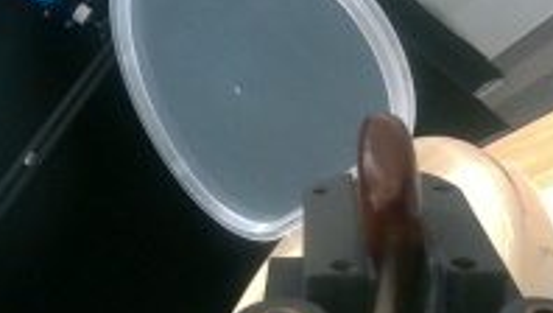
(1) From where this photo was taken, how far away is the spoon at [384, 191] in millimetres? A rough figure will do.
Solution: 87
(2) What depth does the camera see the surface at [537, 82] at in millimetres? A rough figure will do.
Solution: 1860
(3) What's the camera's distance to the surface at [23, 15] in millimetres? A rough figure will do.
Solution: 1354
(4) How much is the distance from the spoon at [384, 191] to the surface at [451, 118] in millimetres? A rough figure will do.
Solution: 1668
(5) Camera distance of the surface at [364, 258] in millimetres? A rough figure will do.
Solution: 82
